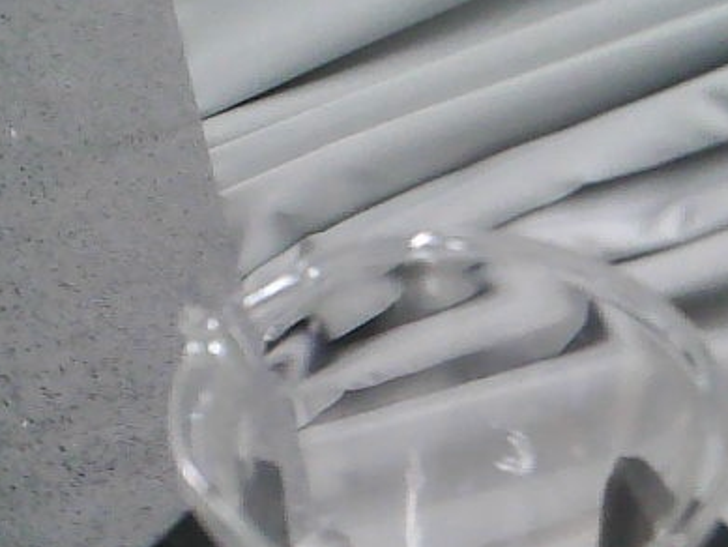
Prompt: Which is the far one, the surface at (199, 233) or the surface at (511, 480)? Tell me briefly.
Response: It's the surface at (199, 233).

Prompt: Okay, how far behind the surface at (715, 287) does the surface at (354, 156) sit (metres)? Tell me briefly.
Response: 0.087 meters behind.

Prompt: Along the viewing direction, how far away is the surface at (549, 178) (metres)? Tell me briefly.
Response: 0.561 meters, roughly.

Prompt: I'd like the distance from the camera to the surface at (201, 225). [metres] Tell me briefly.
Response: Its depth is about 0.635 meters.

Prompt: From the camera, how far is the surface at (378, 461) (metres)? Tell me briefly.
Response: It's about 0.125 meters away.

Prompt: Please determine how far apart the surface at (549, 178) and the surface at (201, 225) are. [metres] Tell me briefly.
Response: 0.238 meters or so.

